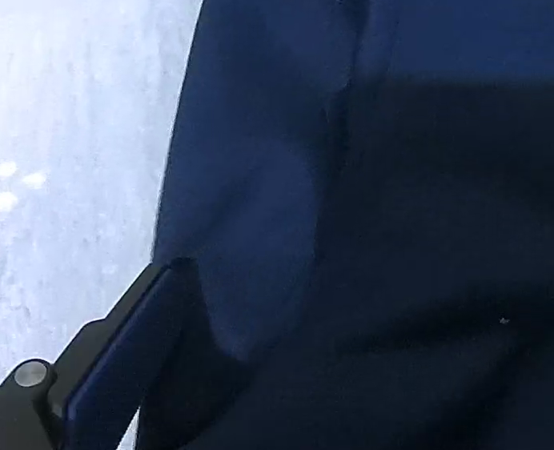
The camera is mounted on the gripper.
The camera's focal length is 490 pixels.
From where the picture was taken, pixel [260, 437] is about 11.3 centimetres away.
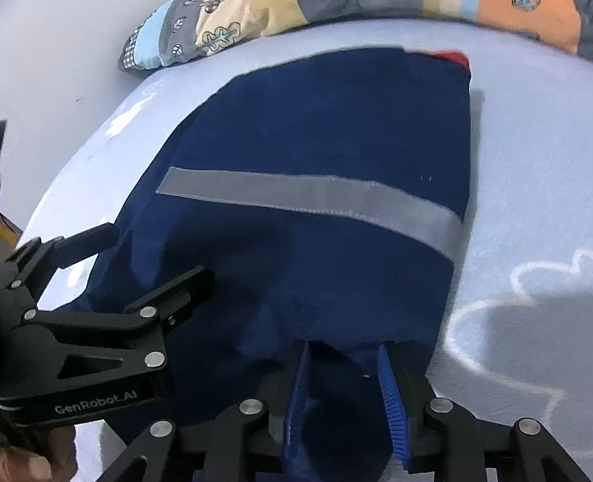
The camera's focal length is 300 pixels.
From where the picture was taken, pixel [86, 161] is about 53.7 centimetres away.
